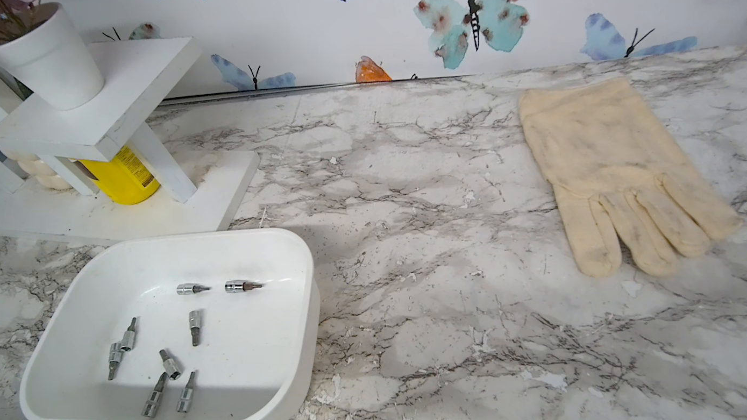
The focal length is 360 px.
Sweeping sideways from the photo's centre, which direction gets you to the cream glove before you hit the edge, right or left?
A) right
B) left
A)
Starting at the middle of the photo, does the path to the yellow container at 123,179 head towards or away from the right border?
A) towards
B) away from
B)
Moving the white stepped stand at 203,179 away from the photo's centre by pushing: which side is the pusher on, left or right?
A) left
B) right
B)
